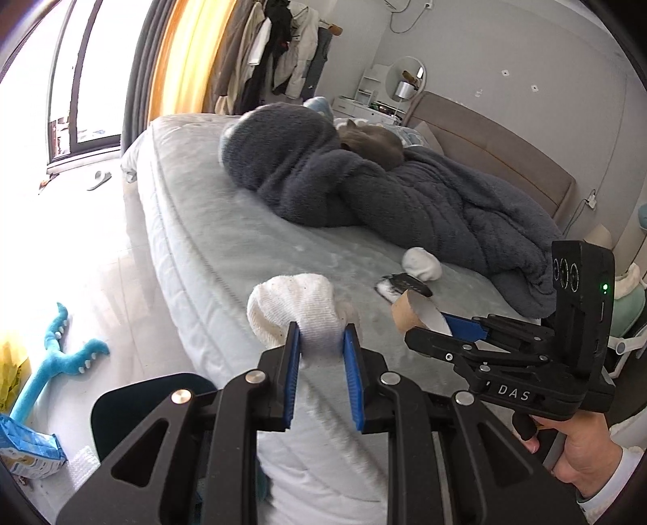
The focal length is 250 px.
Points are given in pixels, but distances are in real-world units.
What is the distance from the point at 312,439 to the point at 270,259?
0.201 metres

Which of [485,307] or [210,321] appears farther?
[485,307]

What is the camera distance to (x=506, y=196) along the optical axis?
42.6 cm

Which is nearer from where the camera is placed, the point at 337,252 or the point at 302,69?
the point at 337,252

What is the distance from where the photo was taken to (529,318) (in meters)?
0.377

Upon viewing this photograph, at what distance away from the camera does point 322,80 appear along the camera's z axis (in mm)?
1903

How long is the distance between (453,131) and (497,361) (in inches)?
83.68

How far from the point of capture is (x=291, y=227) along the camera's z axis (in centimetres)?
36.3

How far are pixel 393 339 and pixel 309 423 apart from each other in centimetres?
12.1

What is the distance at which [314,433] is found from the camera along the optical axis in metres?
0.169

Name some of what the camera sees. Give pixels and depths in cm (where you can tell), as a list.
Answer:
- pale grey-blue mattress (210, 251): 28.8 cm
- grey cat (376, 142): 49.8 cm
- balled white knitted sock (296, 311): 11.7 cm
- dark grey fleece blanket (363, 189): 35.7 cm
- bright blue plush toy (57, 364)

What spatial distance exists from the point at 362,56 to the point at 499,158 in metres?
1.727

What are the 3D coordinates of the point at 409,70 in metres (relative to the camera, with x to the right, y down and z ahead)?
(0.879, -1.972, 1.768)

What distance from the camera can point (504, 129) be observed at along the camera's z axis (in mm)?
1349

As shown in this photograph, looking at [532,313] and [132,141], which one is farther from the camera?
[132,141]

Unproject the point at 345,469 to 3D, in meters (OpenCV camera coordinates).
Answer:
(0.019, 0.160, 0.149)

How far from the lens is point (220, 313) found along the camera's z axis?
0.809 feet

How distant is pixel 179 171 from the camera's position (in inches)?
16.65
